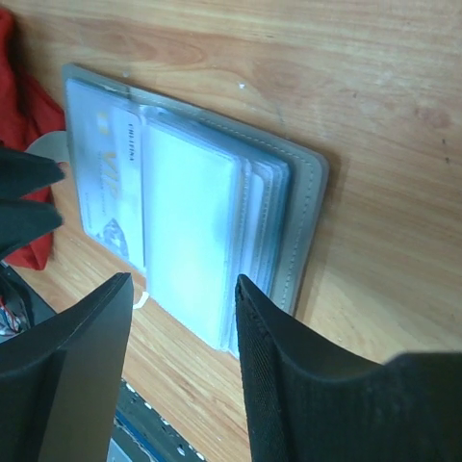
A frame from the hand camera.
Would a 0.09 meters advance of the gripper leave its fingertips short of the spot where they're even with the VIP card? no
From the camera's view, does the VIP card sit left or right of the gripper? left
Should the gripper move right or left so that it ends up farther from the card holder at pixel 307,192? left
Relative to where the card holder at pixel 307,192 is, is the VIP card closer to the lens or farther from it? farther
